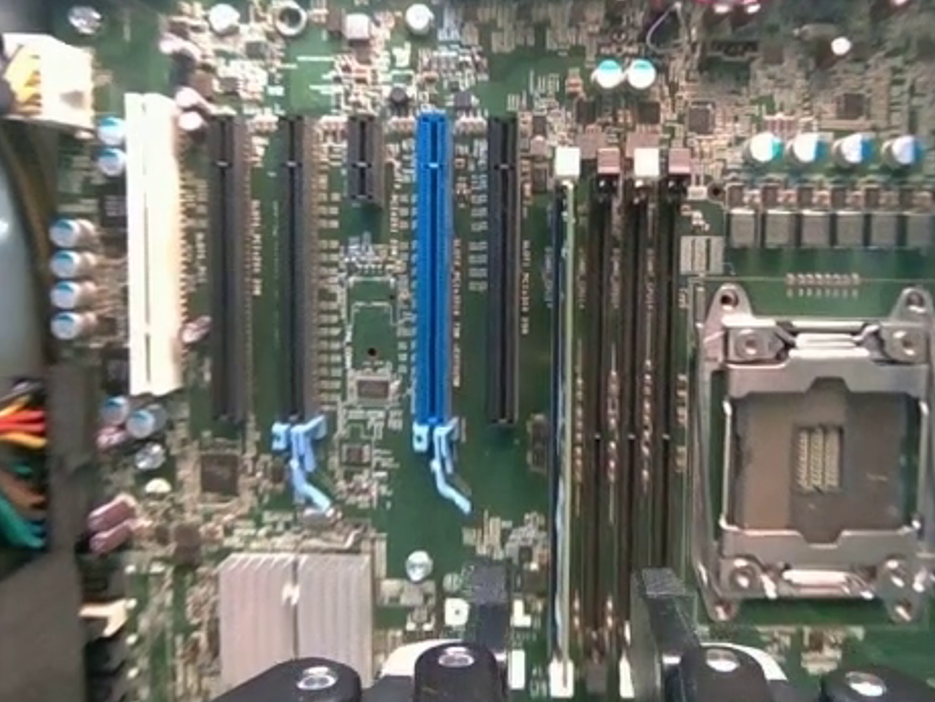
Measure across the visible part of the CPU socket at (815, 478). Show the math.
True size ≈ 8.5 cm
Opposite edges: (813, 599), (818, 320)
Size in pixels = √((818 - 813)² + (599 - 320)²) = 279 px
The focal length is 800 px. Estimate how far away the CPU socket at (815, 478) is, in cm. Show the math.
Distance from the camera = focal length · true size / size in pixels = 800 · 8.5 / 279 = 24.4 cm
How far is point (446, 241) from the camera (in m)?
0.234
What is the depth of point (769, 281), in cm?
24.3
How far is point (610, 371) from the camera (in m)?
0.243
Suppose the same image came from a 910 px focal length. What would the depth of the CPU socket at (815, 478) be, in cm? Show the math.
Distance from the camera = focal length · true size / size in pixels = 910 · 8.5 / 279 = 27.7 cm
